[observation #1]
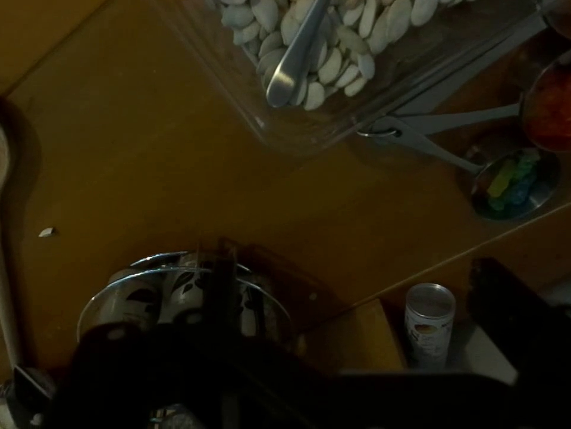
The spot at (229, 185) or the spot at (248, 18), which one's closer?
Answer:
The spot at (248, 18)
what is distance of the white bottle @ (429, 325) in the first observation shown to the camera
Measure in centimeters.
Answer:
About 36.6 cm
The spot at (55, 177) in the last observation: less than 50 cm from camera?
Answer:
Yes
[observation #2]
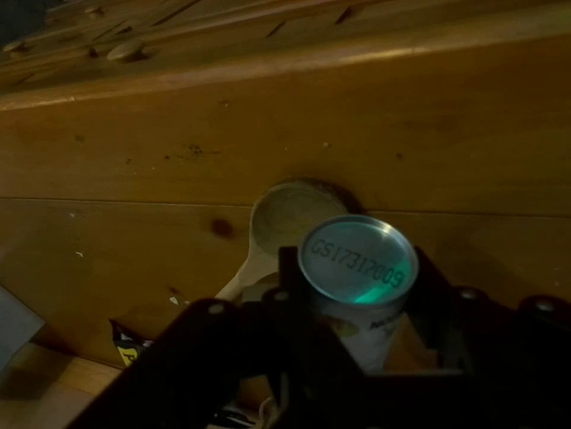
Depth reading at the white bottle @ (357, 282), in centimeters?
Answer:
About 13.7 cm
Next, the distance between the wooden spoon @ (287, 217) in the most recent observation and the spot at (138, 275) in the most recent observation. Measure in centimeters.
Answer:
About 20.2 cm
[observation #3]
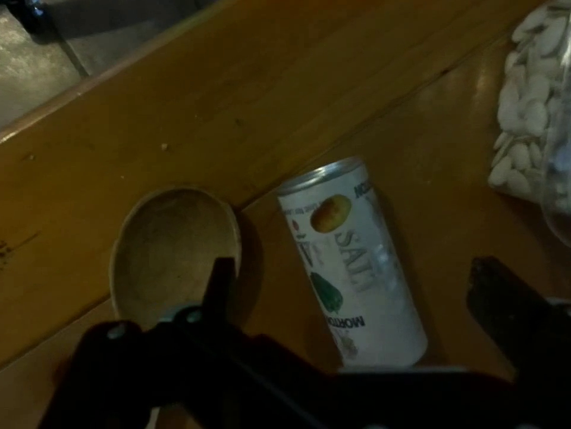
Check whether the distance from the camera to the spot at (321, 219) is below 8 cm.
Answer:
No
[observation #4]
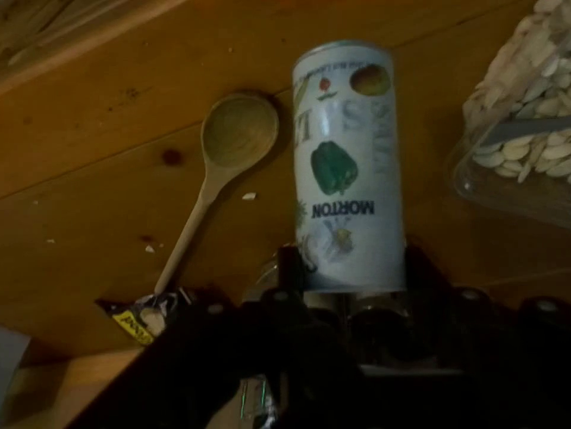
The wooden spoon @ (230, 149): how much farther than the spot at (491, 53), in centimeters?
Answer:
About 5.6 cm
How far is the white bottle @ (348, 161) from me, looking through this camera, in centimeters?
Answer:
About 15.0 cm
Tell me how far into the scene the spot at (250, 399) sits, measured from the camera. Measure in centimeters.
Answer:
About 33.1 cm
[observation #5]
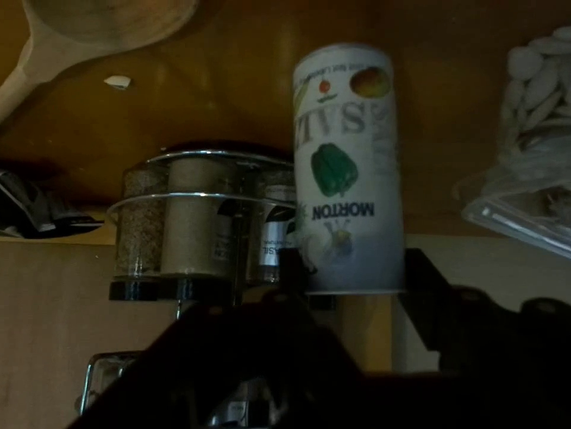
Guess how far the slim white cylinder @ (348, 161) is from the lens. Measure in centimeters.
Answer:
About 15.5 cm
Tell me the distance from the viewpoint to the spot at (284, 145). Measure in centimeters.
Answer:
About 29.2 cm
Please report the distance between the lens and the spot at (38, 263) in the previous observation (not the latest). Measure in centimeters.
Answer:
About 48.2 cm
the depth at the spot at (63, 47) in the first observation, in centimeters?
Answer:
About 25.4 cm
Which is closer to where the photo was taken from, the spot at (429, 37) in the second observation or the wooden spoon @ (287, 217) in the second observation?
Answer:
The spot at (429, 37) in the second observation
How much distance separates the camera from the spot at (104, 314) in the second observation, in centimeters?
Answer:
About 48.9 cm
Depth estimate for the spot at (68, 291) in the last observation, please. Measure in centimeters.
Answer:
About 41.8 cm
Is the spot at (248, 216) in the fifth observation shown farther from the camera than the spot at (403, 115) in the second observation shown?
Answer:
Yes
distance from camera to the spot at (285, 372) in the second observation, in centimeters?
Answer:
About 10.7 cm
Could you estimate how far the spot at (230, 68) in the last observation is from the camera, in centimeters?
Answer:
About 21.1 cm
